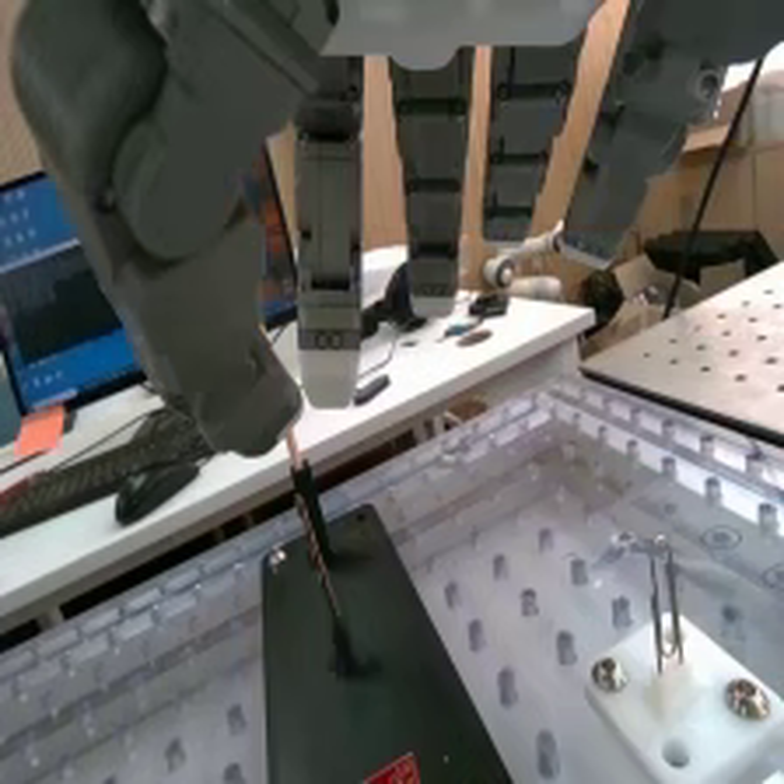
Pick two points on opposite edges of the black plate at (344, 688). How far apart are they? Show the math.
Actual size ≈ 6.7 cm
Edge pixels: (267, 728), (439, 641)
Size in the image = √((439 − 267)² + (728 − 641)²) = 193 px
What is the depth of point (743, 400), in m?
0.269
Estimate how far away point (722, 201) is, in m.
2.443
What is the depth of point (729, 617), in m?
0.164
